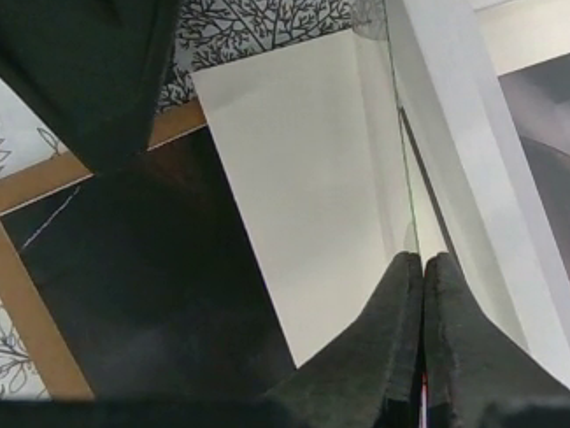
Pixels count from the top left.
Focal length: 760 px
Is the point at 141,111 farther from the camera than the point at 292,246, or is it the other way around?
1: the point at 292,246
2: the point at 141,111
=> 1
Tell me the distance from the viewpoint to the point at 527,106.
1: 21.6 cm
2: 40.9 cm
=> 1
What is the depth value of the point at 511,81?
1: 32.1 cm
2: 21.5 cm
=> 2
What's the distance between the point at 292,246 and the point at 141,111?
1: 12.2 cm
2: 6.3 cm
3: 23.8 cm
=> 2
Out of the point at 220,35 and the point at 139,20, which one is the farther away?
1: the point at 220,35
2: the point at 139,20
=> 1
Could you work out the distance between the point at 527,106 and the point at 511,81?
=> 0.9 cm
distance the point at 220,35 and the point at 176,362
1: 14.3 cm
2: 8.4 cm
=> 2
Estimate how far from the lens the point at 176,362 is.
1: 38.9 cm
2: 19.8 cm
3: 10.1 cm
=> 2
